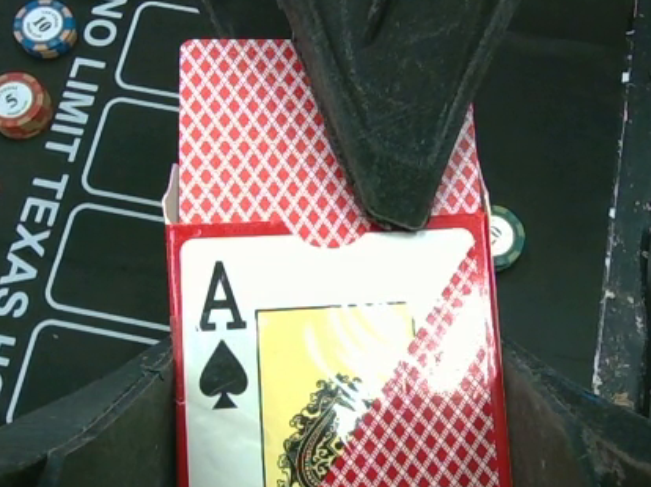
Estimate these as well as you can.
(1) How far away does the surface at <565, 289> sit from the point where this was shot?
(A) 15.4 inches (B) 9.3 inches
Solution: (A) 15.4 inches
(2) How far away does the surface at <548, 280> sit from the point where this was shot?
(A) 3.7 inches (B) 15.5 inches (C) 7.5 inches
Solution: (B) 15.5 inches
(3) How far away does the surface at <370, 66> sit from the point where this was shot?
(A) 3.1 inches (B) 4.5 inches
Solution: (B) 4.5 inches
